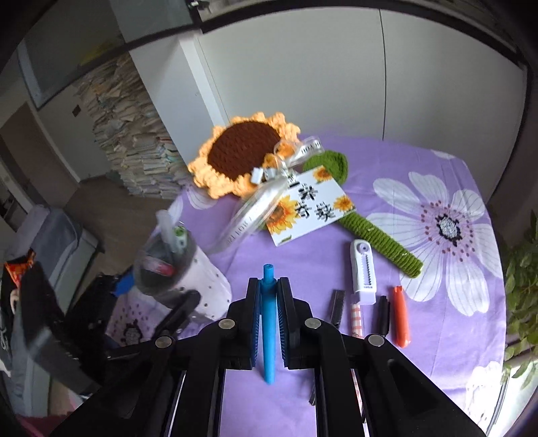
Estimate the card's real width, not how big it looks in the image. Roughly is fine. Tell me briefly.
About 4 inches.
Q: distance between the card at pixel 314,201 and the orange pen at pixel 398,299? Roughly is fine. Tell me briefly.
Around 6 inches, point to point.
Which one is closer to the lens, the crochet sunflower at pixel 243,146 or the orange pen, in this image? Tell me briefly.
The orange pen, it seems.
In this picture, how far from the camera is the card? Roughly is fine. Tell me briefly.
Estimated at 10 inches.
